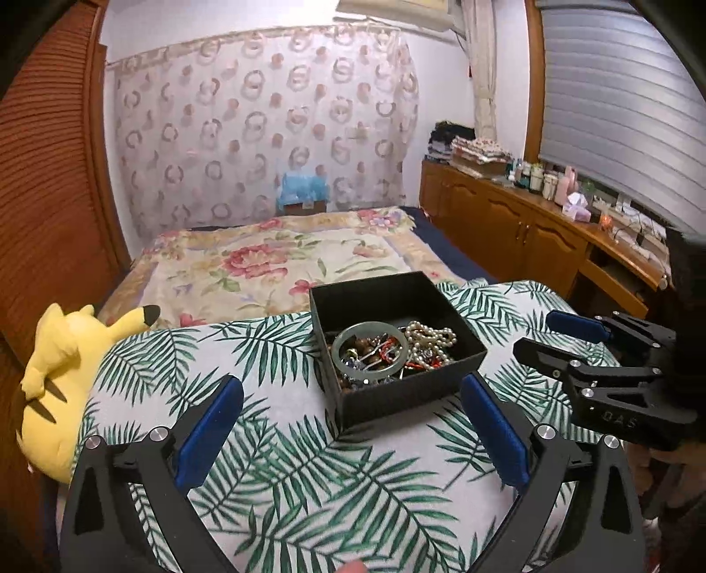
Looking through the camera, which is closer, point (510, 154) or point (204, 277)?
point (204, 277)

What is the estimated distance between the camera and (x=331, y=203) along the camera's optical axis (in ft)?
6.61

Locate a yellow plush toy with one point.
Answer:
(66, 378)

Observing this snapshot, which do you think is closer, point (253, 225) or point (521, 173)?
point (253, 225)

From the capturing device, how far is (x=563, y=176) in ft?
3.44

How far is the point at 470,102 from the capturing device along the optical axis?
167.6 centimetres

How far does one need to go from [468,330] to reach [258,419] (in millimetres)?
202

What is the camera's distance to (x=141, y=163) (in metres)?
1.35

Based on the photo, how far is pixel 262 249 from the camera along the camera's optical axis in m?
1.10

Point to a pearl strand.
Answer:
[430,334]

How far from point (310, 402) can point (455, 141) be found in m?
1.90

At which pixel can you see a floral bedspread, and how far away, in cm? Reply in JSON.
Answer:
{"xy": [282, 260], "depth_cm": 101.8}

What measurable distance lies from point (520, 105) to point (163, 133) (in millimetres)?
2539

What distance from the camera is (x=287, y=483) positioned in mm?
168

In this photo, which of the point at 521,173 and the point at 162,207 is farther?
the point at 162,207

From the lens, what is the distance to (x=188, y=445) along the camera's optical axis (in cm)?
6.2

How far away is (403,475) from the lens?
6.93 inches

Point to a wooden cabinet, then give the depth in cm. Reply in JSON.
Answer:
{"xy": [529, 229], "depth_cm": 116.8}

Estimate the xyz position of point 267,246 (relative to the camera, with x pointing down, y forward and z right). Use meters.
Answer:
(-0.234, 1.122, -0.371)

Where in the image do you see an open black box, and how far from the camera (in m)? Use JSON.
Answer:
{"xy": [399, 399], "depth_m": 0.203}

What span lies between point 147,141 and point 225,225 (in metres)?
0.96

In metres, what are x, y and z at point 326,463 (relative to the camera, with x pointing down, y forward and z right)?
(0.128, 0.184, -0.020)

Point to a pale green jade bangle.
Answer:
(368, 354)
